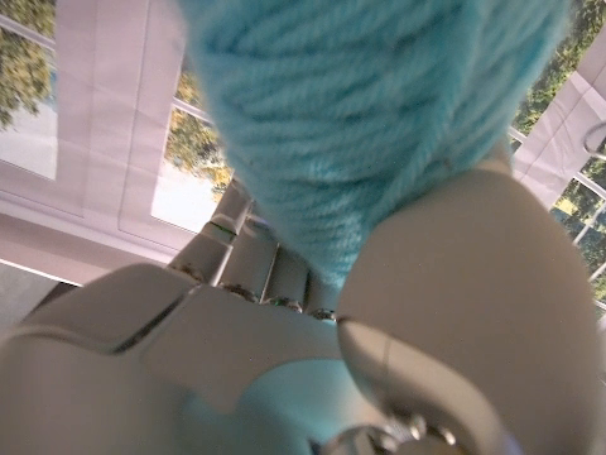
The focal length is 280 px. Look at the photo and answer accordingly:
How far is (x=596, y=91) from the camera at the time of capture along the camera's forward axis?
1.528 ft

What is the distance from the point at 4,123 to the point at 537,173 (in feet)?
2.994

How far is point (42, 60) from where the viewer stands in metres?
0.420

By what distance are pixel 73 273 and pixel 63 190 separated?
173mm

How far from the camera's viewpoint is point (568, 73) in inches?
17.70

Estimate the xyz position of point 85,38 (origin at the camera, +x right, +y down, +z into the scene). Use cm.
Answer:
(-29.7, -23.8, 41.0)

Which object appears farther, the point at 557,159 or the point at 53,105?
the point at 557,159

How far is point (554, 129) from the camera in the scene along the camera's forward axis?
0.489 metres

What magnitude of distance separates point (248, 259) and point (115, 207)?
1.751 feet

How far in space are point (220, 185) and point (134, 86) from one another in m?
0.177

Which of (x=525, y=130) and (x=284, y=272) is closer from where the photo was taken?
(x=284, y=272)

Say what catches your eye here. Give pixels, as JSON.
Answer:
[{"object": "skein", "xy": [365, 114]}]

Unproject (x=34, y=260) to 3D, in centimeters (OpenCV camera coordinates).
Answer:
(-52.2, 6.2, 57.6)

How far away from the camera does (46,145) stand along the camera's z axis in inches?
18.78

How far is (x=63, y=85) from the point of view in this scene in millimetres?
436

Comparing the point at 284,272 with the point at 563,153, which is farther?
the point at 563,153

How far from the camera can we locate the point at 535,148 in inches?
19.78

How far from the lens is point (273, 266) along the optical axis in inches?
4.14
